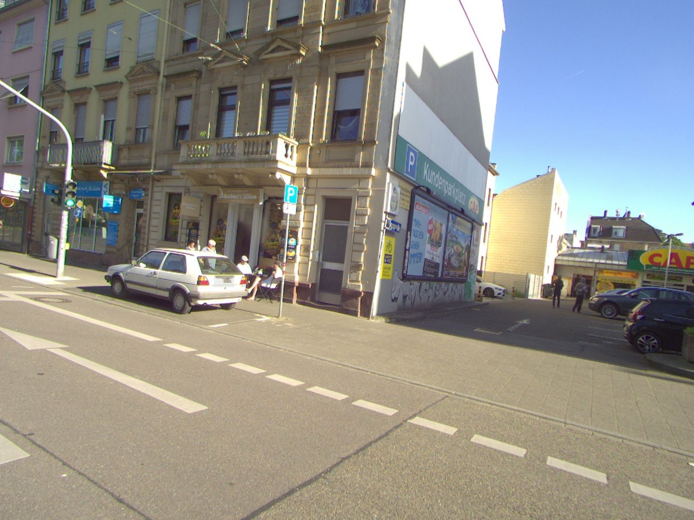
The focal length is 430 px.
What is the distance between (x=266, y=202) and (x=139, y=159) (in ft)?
23.3

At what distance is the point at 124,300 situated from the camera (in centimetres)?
1102

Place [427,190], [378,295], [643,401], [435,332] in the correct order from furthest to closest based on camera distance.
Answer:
[427,190], [378,295], [435,332], [643,401]

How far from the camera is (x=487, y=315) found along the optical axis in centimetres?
1669

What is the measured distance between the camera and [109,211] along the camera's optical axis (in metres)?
18.0

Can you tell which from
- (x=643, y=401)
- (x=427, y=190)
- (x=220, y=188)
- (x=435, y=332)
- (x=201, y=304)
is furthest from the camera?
(x=220, y=188)

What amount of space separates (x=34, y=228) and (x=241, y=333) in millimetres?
19601

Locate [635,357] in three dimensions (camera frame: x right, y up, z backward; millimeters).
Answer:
(7015, -2283, -10373)

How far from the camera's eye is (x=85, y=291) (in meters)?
11.9

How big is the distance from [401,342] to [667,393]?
4795 millimetres

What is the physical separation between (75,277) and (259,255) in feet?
21.4

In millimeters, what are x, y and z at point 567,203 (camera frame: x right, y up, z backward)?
(27056, 6731, -52908)

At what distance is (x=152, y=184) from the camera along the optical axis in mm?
17310

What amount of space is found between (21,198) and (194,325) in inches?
763

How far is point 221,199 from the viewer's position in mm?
14893

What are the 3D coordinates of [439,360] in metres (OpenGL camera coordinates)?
(1.74, -1.84, -8.07)

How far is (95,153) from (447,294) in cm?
1605

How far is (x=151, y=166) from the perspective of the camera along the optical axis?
1728cm

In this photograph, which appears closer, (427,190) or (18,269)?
(427,190)

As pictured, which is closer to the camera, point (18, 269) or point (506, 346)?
point (506, 346)

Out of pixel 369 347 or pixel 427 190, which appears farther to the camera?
pixel 427 190

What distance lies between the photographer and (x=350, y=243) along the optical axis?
496 inches

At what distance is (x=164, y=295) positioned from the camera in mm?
10191
